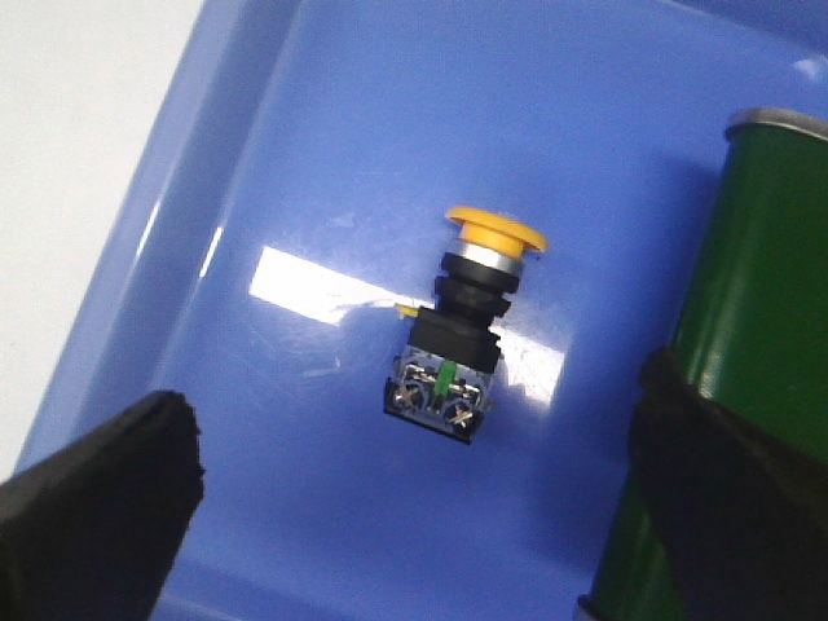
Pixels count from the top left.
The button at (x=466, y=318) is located 4.1 inches from the end effector's fingertips.
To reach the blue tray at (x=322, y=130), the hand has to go left.
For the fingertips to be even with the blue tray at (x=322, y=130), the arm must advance 6.1 inches.
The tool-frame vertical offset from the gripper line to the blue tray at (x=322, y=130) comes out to 1.6 inches up.
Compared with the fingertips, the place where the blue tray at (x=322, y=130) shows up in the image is higher.
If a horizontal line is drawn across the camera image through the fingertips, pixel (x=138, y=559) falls below it.
